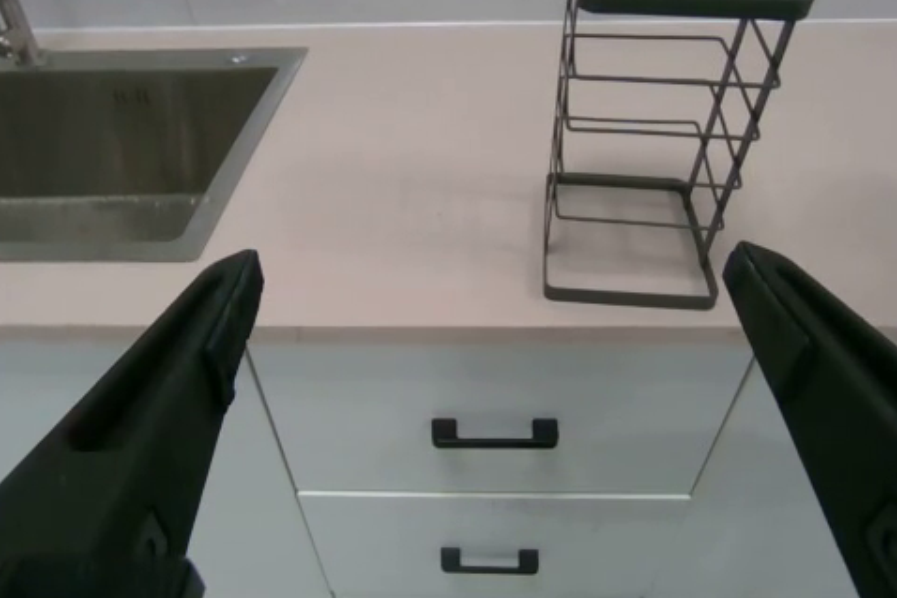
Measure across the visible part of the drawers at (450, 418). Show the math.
Actual span: about 36.4 cm
Endpoints: (273, 418), (721, 418)
Span in the image = 721 - 273 = 448 px
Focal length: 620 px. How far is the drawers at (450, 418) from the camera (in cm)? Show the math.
Distance = focal length * actual span / span in the image = 620 * 36.4 / 448 = 50.4 cm
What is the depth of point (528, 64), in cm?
75.1
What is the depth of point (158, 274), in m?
0.459
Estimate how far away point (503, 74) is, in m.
0.726
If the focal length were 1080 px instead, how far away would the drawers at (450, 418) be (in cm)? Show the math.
Distance = focal length * actual span / span in the image = 1080 * 36.4 / 448 = 87.8 cm
